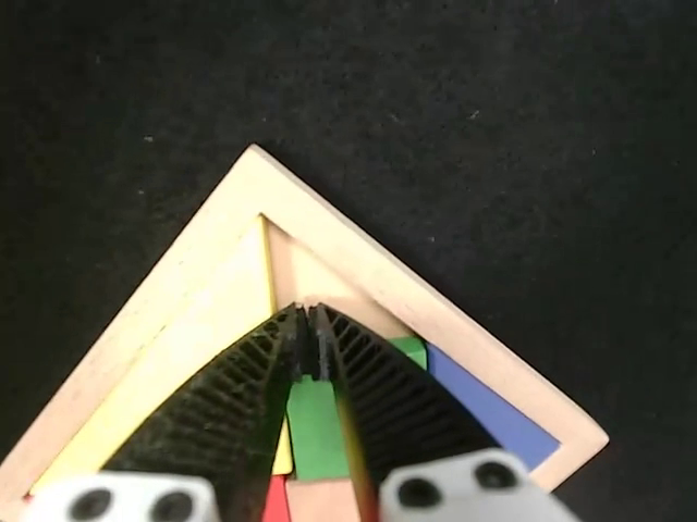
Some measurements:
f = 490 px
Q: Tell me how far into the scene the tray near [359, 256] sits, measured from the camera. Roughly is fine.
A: Depth: 12 centimetres.
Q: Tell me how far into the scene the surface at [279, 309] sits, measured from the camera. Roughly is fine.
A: Depth: 12 centimetres.
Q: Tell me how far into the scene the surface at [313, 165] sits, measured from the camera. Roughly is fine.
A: Depth: 11 centimetres.
